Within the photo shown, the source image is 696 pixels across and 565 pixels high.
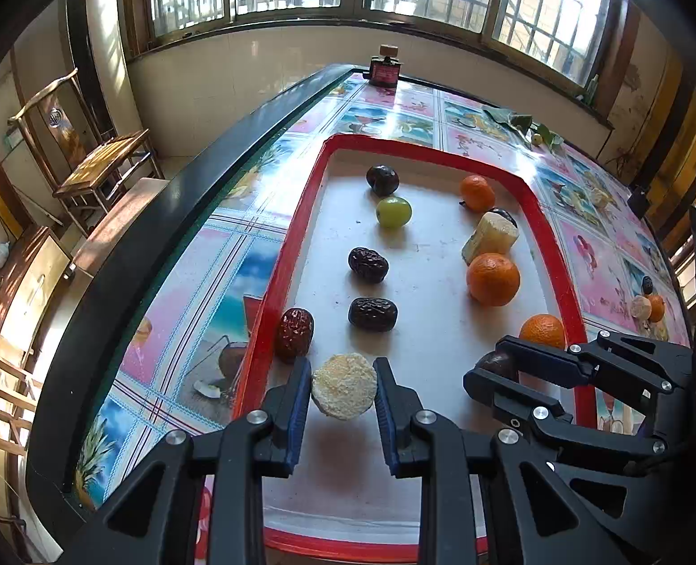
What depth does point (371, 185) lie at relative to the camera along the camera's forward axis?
214mm

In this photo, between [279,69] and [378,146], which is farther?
[279,69]

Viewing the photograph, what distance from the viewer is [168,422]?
0.376 feet

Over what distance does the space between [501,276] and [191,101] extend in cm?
173.4

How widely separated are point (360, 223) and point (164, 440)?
180 millimetres

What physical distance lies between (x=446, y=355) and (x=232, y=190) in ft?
0.702

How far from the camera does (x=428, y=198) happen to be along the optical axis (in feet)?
0.737

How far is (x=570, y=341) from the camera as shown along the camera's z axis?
14.6 centimetres

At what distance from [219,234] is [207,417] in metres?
0.131

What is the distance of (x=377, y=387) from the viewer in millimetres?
101

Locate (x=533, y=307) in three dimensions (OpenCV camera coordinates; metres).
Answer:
(0.141, 0.018, 0.175)

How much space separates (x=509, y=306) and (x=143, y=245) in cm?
28.0

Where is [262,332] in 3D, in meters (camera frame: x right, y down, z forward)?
(-0.040, 0.023, 0.122)

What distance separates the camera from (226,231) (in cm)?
19.3

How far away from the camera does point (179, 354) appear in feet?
0.452

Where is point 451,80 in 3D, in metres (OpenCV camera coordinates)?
(0.456, -0.887, 0.908)

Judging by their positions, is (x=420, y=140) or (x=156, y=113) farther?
(x=156, y=113)

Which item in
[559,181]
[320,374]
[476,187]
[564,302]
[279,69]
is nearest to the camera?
[320,374]

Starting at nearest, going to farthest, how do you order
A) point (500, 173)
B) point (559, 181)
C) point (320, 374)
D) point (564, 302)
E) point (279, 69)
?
1. point (320, 374)
2. point (564, 302)
3. point (500, 173)
4. point (559, 181)
5. point (279, 69)

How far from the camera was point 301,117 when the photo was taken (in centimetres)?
31.3

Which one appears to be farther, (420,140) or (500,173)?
(420,140)

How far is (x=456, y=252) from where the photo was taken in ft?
0.637

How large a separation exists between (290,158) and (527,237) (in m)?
0.241
